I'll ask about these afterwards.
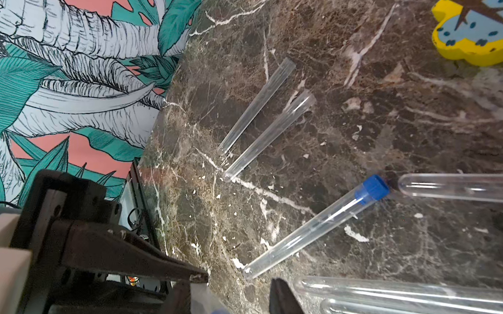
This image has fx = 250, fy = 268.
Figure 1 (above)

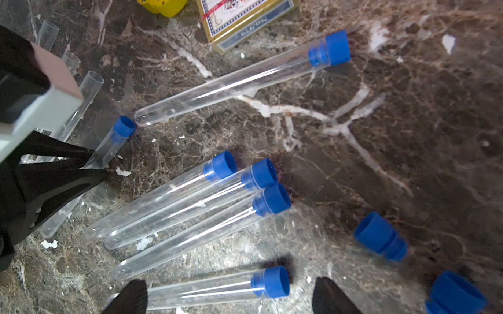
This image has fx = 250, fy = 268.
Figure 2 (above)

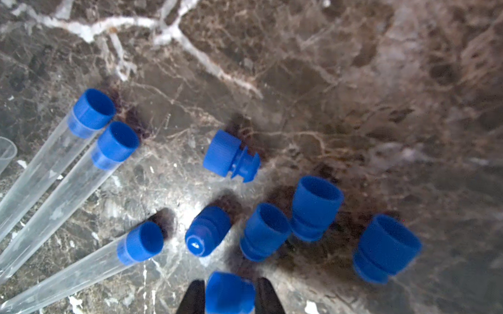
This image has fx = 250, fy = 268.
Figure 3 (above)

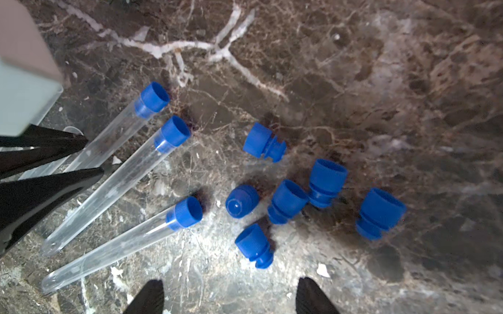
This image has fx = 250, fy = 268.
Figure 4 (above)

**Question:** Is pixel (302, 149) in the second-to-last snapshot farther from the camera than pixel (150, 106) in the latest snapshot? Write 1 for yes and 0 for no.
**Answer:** 0

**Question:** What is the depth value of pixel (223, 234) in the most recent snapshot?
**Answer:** 153 mm

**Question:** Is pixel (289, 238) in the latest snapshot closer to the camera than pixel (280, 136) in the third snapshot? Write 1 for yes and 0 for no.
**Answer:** 0

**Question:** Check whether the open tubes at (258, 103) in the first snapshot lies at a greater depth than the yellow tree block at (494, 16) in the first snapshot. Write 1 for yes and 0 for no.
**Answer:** 1

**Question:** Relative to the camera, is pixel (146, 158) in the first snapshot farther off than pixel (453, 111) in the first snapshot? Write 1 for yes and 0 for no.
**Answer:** 1

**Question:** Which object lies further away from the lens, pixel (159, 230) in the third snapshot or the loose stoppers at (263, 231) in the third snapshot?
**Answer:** pixel (159, 230) in the third snapshot

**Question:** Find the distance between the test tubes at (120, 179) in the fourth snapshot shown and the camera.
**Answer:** 160 mm

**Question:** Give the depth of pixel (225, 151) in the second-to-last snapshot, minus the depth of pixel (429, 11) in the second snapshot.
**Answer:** -41 mm

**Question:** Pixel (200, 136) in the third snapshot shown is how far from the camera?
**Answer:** 107 mm

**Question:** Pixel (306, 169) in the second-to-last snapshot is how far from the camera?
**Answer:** 100 mm

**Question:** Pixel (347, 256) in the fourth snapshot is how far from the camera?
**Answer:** 135 mm

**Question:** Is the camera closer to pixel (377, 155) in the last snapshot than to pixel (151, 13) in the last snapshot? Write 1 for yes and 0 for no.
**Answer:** 1

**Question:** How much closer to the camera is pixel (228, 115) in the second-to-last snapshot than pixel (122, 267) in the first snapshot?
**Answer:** 24 mm

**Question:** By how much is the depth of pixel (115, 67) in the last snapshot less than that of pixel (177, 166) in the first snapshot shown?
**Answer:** 300 mm

